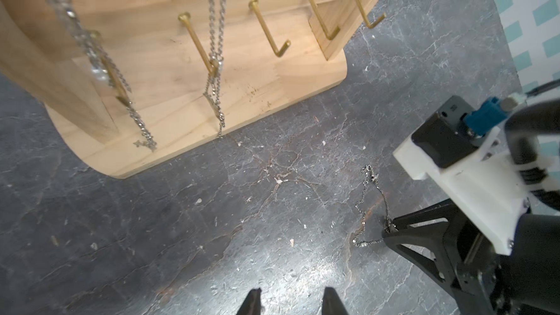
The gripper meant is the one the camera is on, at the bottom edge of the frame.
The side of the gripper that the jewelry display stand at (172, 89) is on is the left.
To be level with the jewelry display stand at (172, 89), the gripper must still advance 11.7cm.
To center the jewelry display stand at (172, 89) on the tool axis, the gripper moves 9.2cm to the left and 7.5cm up.
